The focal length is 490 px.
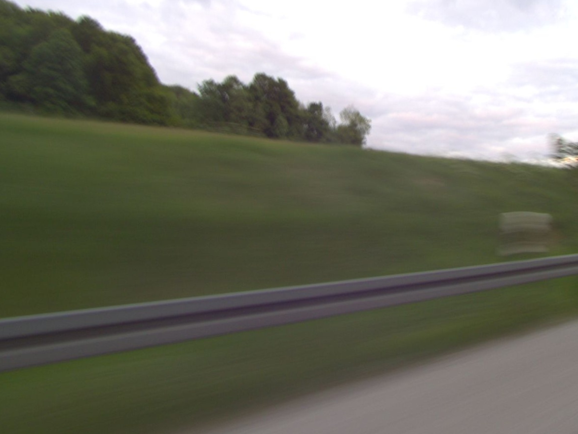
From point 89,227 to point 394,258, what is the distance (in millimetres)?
5053

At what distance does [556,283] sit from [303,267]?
4145 mm

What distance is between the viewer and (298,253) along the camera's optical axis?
26.9 feet

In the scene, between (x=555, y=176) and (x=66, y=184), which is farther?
(x=555, y=176)

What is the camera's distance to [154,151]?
388 inches

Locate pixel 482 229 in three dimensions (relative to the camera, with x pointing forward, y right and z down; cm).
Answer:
(1183, 487, 30)

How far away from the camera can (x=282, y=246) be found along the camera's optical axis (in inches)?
321

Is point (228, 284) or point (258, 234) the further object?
point (258, 234)

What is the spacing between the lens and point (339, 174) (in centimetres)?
1193

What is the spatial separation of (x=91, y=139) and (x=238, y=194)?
2.93m

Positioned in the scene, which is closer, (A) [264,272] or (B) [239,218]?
(A) [264,272]

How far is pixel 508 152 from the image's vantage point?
18.1 meters

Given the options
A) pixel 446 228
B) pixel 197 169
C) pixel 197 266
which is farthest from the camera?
pixel 446 228

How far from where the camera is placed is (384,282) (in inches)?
317

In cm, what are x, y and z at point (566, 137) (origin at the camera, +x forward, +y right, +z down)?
(1788, 1077, -297)

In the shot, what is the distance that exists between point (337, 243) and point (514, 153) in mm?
13151

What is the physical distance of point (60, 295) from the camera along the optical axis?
567 cm

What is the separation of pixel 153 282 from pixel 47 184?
2032 mm

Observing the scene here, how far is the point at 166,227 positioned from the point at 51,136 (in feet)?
11.9

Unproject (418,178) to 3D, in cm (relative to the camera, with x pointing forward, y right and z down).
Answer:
(1371, 372, -105)

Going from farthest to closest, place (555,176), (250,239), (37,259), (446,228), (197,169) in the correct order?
(555,176), (446,228), (197,169), (250,239), (37,259)

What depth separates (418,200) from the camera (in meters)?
11.9

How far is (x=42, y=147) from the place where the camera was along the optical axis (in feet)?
26.8
